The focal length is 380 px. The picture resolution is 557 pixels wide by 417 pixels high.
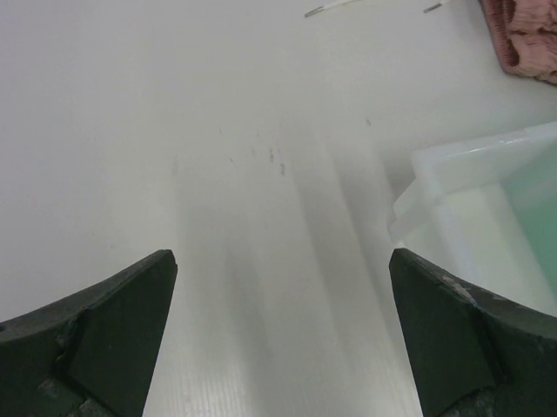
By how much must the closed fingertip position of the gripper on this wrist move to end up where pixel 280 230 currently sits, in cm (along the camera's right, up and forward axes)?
(0.0, 0.2, 14.3)

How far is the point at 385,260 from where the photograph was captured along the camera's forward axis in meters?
0.29

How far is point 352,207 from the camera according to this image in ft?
0.99

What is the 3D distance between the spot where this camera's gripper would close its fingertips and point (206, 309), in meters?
0.14

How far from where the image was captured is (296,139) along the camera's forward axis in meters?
0.32

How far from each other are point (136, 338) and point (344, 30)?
351mm

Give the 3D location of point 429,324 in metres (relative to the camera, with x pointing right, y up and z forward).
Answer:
(0.044, -0.034, 0.109)

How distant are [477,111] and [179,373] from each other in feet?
1.08

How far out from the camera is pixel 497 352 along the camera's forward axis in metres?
0.07

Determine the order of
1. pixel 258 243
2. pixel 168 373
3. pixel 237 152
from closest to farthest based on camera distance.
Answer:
1. pixel 168 373
2. pixel 258 243
3. pixel 237 152

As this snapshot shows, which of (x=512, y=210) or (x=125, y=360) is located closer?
(x=125, y=360)

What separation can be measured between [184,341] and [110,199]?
12.5cm

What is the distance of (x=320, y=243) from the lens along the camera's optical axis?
289 millimetres

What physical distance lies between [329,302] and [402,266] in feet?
0.49

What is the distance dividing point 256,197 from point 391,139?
129mm

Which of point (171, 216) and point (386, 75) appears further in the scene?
point (386, 75)

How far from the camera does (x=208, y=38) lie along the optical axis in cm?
35.8

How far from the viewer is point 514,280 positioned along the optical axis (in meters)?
0.28

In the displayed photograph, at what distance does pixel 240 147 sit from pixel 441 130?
178 millimetres

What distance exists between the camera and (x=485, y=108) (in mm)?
340

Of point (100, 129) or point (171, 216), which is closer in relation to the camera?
point (171, 216)

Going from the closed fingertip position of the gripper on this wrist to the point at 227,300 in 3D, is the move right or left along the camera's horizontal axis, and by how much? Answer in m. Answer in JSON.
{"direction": "left", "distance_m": 0.038}

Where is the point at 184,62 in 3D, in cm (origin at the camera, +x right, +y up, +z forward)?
(-8.6, 13.4, 34.7)

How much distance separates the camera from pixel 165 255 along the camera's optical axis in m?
0.14

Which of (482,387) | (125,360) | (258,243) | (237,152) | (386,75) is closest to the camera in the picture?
(482,387)

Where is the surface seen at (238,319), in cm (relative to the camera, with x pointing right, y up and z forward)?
(-2.9, -7.9, 26.7)

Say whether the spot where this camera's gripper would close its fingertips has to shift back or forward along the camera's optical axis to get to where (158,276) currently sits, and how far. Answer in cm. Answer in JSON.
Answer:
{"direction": "back", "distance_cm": 1.9}
